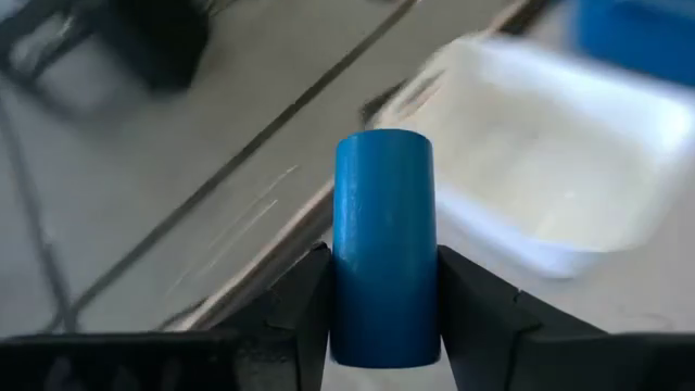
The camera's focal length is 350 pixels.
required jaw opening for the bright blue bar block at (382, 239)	29 millimeters.
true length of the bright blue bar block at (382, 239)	62 millimeters.
